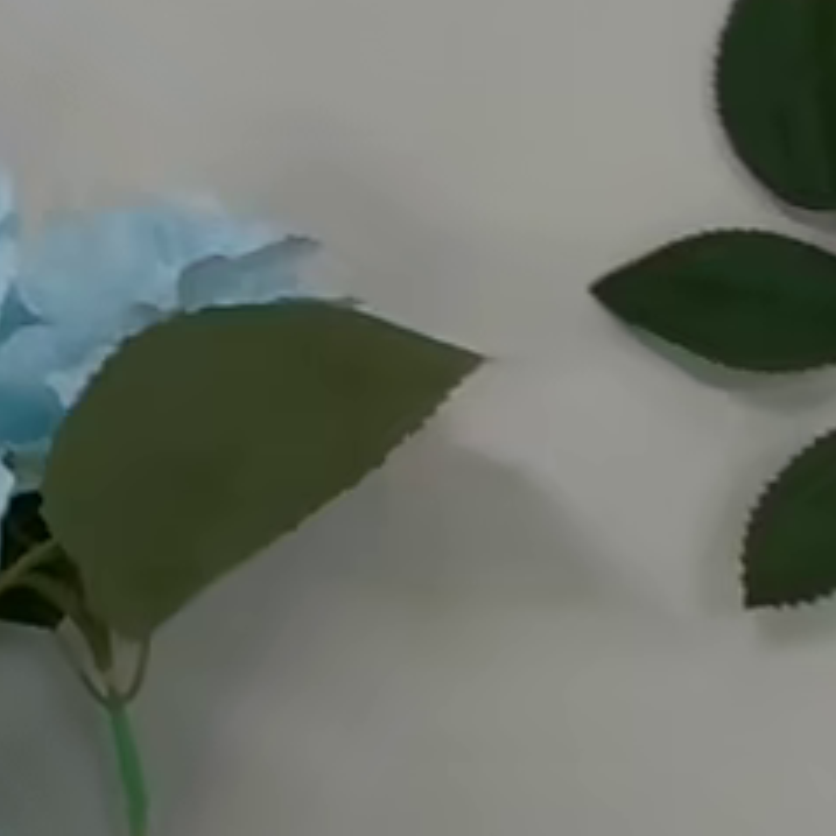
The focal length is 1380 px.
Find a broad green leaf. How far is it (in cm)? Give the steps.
Location: (746, 299)
Edges: (728, 364), (742, 232)
Apparent span = √((742 − 728)² + (364 − 232)²) = 133 px
True span ≈ 2.9 cm
Distance = focal length × true span / apparent span = 1380 × 2.9 / 133 = 30.1 cm
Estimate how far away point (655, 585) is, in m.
0.303
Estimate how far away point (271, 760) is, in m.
0.327
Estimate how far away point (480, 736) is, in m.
0.312
